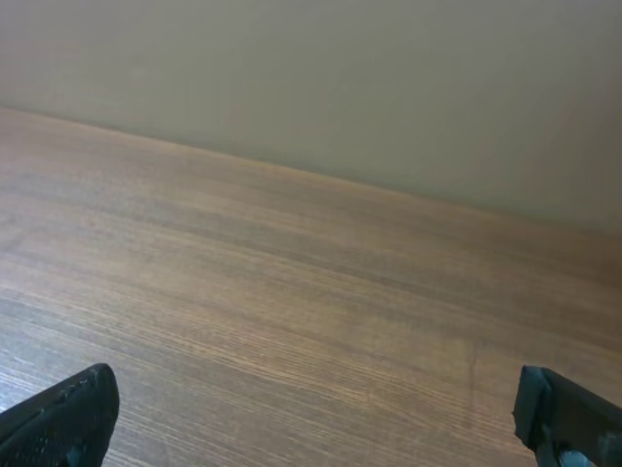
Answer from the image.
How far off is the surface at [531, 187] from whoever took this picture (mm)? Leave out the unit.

580

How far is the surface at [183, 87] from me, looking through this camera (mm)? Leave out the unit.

649

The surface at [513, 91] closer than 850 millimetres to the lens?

Yes

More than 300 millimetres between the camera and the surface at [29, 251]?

Yes

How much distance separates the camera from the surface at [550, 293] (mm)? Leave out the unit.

435

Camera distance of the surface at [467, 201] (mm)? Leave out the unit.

614

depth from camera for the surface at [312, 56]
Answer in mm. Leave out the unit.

575

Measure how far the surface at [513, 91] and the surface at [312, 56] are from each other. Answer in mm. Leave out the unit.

268

